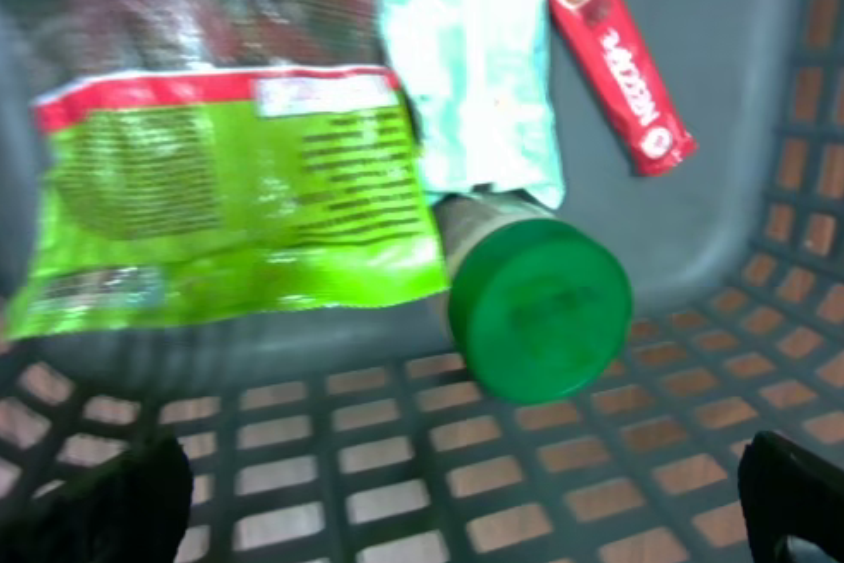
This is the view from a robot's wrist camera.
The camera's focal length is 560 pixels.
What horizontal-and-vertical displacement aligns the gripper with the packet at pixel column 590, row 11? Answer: right 5.4cm, up 6.6cm
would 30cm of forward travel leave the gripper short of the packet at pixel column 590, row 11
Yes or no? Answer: no
